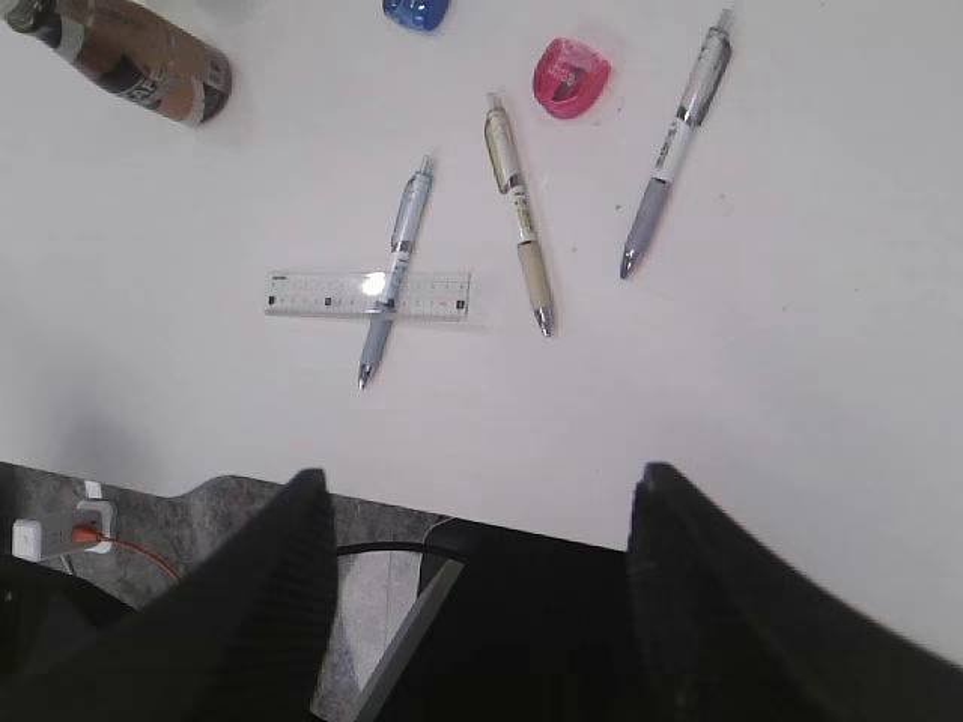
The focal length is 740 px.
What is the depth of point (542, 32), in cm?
43.8
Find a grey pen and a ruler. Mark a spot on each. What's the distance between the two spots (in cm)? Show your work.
Grey pen: pixel (419, 187), depth ≈ 45.5 cm
Ruler: pixel (432, 297), depth ≈ 43.9 cm
Difference across the image ≈ 6.9 cm
Depth difference = 45.5 − 43.9 = 1.6 cm
Distance = √(difference across the image² + depth difference²) = √(6.9² + 1.6²) = 7.1 cm
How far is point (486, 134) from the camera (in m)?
0.440
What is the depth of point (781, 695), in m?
0.065
